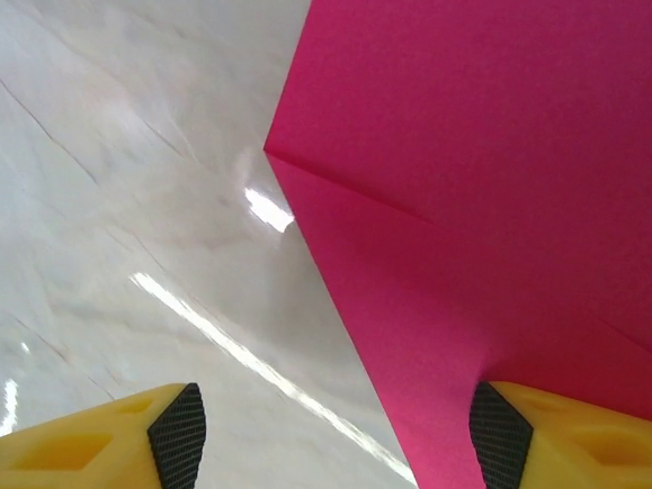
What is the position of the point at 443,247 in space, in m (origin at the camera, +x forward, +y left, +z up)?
(0.082, -0.022, -0.001)

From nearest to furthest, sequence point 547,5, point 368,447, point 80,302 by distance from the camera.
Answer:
1. point 547,5
2. point 368,447
3. point 80,302

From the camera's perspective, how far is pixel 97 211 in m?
0.115

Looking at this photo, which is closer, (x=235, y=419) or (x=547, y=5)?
(x=547, y=5)

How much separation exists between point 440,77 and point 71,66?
8.4 centimetres

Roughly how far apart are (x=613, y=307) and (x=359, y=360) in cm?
5.1

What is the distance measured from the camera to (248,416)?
0.396ft

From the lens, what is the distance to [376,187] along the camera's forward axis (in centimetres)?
8.3

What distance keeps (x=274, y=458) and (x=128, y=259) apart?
2.65 inches

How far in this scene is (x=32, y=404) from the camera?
162 millimetres

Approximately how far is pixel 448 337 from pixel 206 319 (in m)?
0.061

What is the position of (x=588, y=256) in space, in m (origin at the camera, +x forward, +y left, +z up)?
(0.073, -0.044, -0.002)

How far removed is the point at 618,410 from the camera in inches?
3.14

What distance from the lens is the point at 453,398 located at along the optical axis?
0.093 metres

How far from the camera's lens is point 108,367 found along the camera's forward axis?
13.7 cm

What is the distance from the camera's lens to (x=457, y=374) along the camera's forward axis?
0.090 meters

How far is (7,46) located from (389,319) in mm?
112

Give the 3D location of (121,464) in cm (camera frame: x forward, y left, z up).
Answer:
(6.2, 2.9, -3.1)

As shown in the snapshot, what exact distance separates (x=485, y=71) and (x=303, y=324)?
6.5 centimetres

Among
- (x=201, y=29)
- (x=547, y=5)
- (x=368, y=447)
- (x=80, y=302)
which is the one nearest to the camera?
(x=547, y=5)

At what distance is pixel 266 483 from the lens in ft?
0.420

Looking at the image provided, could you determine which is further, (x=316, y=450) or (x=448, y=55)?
(x=316, y=450)

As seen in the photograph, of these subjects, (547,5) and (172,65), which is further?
(172,65)
